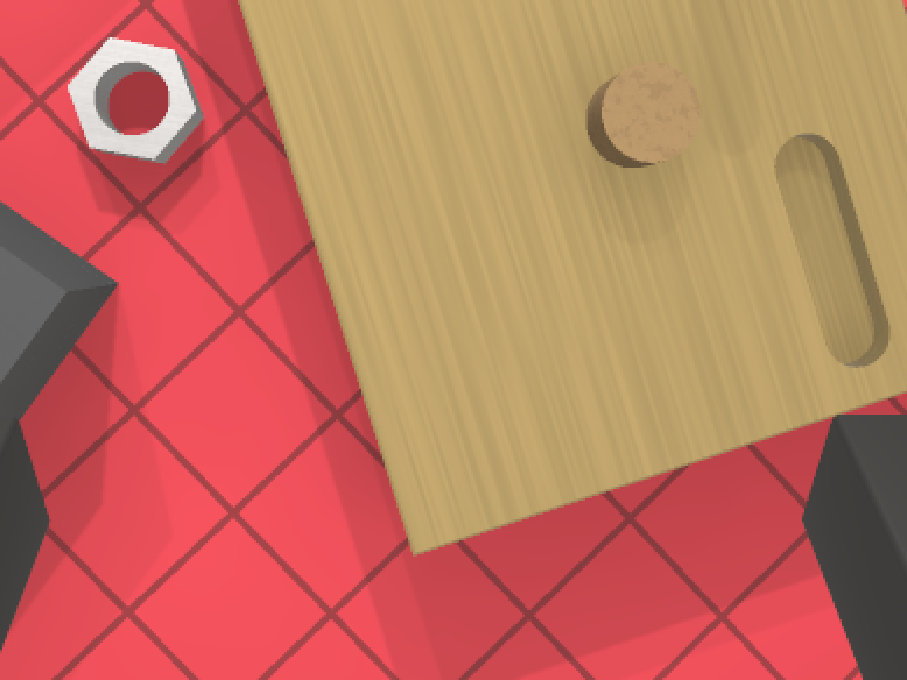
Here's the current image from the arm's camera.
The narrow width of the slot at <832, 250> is 0.011 metres.
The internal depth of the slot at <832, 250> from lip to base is 0.005 metres.
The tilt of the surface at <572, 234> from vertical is 90°.
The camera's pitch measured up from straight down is 8°.
